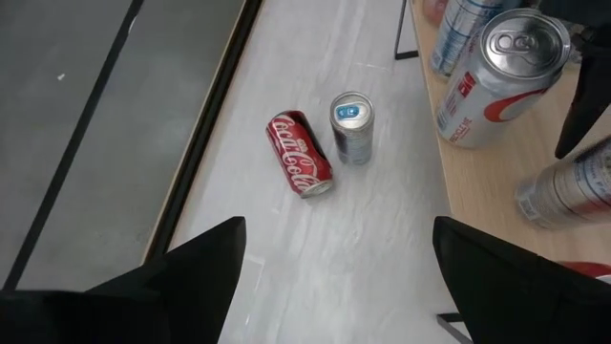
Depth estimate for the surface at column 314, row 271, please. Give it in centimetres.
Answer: about 45.2 cm
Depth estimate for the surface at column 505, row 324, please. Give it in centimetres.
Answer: about 7.1 cm
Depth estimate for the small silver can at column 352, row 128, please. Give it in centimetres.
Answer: about 35.2 cm
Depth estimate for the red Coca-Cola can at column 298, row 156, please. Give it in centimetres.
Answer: about 42.6 cm
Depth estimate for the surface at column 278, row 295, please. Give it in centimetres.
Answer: about 45.3 cm
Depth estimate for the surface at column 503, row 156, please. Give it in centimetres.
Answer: about 30.6 cm
